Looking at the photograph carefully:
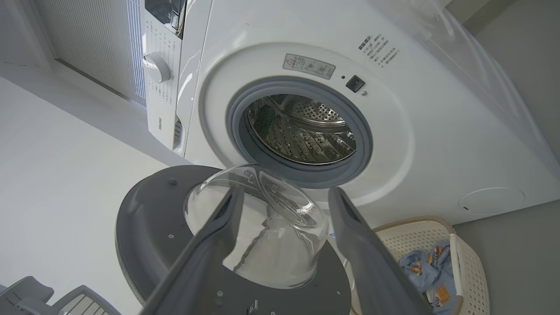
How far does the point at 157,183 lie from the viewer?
0.334 metres

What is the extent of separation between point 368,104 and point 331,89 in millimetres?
63

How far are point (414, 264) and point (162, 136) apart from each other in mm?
690

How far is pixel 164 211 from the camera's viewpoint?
0.297m

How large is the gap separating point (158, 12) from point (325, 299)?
1.607 feet

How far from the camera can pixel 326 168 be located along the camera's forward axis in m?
0.545

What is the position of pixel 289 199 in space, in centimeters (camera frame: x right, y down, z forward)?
(1.8, 7.6, 37.5)

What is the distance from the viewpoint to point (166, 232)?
0.891ft

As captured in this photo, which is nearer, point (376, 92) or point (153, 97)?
point (376, 92)

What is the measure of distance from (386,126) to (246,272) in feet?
1.025

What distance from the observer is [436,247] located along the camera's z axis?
18.09 inches

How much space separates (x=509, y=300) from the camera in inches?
13.87

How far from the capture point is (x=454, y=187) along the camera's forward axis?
39.8 centimetres

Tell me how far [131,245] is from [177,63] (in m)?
0.294

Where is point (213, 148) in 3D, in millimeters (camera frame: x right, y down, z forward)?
(-167, -19, 552)

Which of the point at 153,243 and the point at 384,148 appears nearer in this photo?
the point at 153,243

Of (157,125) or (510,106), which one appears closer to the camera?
(510,106)

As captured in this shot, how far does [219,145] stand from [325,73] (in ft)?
1.098

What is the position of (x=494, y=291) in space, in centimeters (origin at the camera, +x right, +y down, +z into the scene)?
(40.8, 25.6, 37.9)

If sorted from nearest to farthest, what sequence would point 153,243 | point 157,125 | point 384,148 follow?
point 153,243 → point 384,148 → point 157,125

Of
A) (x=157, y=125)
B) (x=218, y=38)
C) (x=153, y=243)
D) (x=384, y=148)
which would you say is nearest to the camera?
(x=153, y=243)

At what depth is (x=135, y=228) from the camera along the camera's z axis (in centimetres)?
26.3

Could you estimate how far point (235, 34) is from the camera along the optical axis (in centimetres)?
30.2
